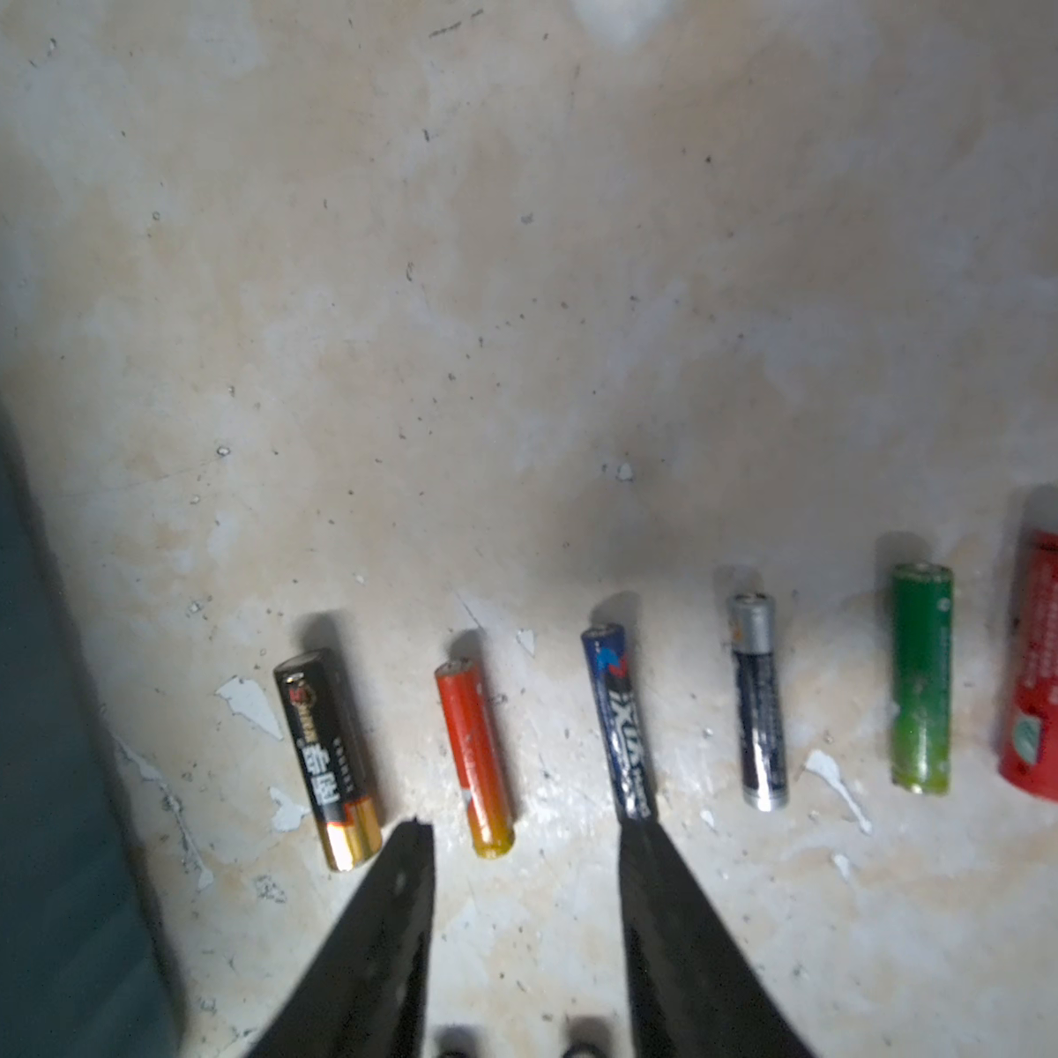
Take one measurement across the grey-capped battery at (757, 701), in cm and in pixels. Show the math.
Real size ≈ 4.3 cm
Edges: (750, 594), (766, 810)
Size in the image = √((766 − 750)² + (810 − 594)²) = 217 px
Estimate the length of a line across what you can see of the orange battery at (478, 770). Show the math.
Real size ≈ 4.5 cm
Edges: (454, 660), (498, 856)
Size in the image = √((498 − 454)² + (856 − 660)²) = 201 px
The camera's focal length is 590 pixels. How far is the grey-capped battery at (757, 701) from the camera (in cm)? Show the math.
Distance = focal length × real size ÷ size in the image = 590 × 4.3 ÷ 217 = 11.7 cm
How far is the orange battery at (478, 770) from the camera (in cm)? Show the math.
Distance = focal length × real size ÷ size in the image = 590 × 4.5 ÷ 201 = 13.2 cm
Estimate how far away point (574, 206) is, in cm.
12.8
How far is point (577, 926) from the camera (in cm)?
14.7
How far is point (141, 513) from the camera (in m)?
0.16
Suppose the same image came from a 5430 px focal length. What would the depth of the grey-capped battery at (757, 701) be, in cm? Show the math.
Distance = focal length × real size ÷ size in the image = 5430 × 4.3 ÷ 217 = 107.6 cm
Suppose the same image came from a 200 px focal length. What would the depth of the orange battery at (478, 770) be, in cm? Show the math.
Distance = focal length × real size ÷ size in the image = 200 × 4.5 ÷ 201 = 4.5 cm
